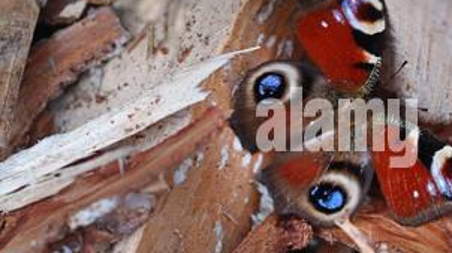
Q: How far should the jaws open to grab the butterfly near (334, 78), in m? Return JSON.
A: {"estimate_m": 0.050}
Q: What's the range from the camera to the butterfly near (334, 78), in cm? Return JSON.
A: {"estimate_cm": 29.1}
